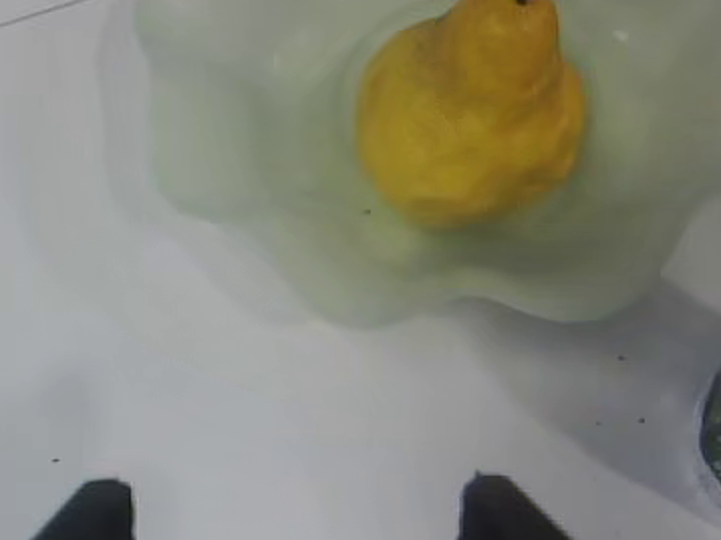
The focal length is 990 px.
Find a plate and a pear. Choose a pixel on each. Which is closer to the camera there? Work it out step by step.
Plate: at (236, 99), depth ≈ 36.6 cm
Pear: at (470, 107), depth ≈ 29.9 cm
Depths: 29.9 < 36.6
Closer to the camera: pear
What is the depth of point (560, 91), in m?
0.309
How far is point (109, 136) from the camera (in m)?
0.398
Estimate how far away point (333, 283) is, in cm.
31.0
